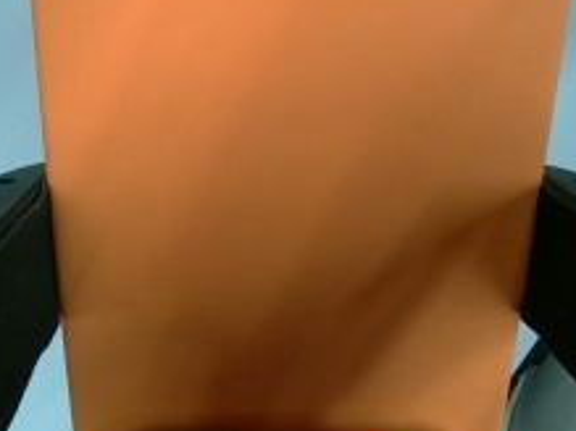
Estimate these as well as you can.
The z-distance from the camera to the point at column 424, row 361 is 9 centimeters.
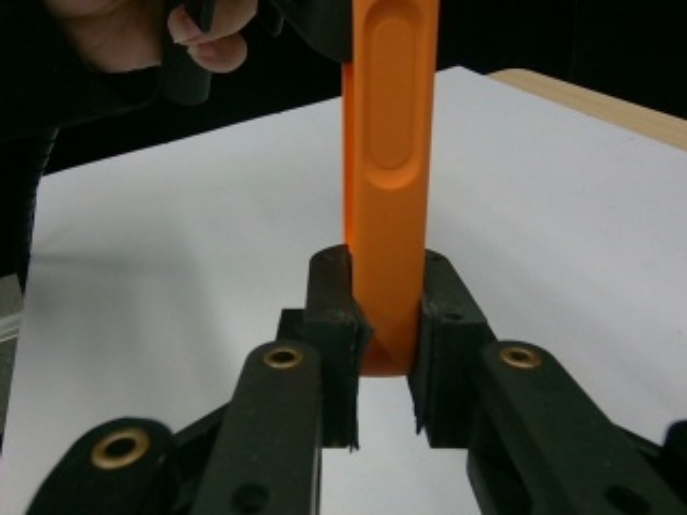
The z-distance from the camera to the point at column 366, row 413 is 22 centimeters.
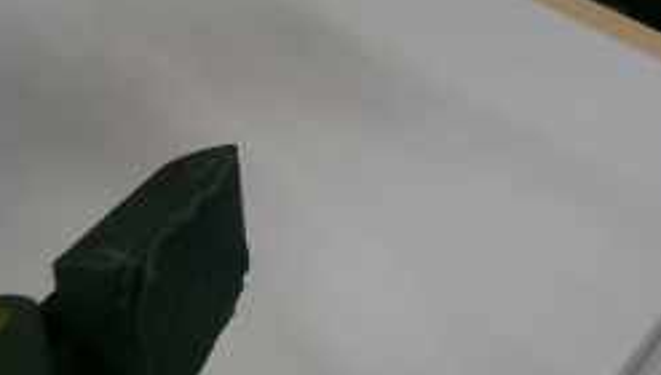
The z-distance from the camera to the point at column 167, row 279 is 7 centimeters.
